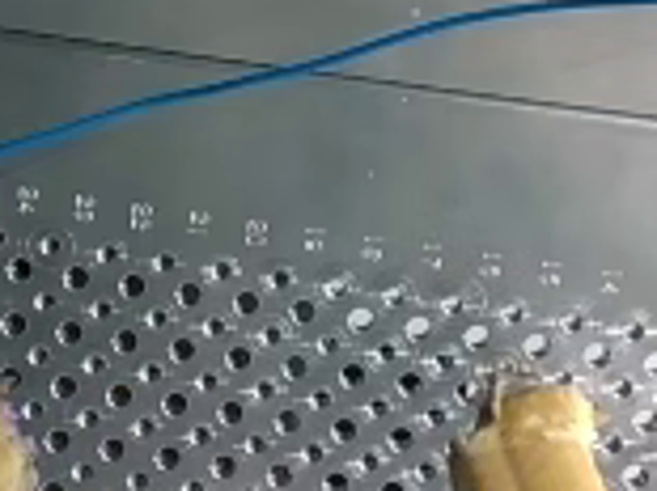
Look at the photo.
What's the distance from my viewpoint to the spot at pixel (430, 107)? (in inches) No need to be exact. -> 17 inches
How far apart are the spot at pixel (430, 107) and the spot at pixel (383, 332) in real space, point to point? (in inches) No need to be exact. -> 3 inches
What is the distance between the camera and the spot at pixel (464, 230)? (in inches) No need to be exact. -> 17 inches
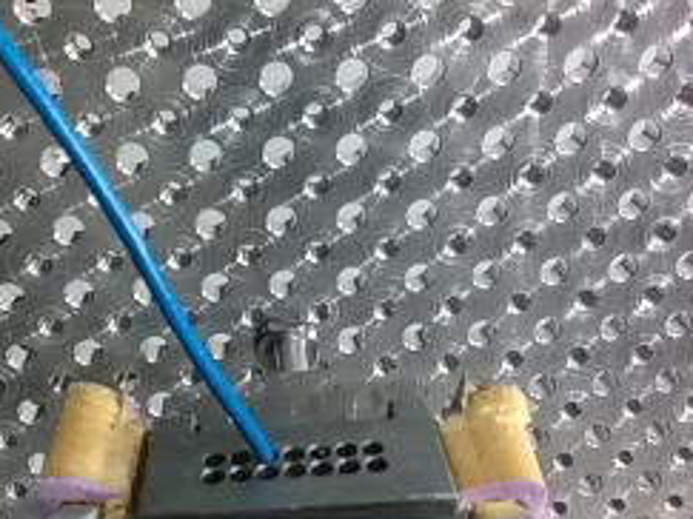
What's the distance from my viewpoint to the spot at pixel (4, 221)? (in inches) No need to be exact. -> 9 inches
How far apart are the spot at pixel (683, 266) and the spot at pixel (12, 4) in real space, point to point? (in inches) No need to be exact. -> 8 inches
What is the distance between the camera and the spot at pixel (683, 266)? (in inches) No need to be exact. -> 10 inches
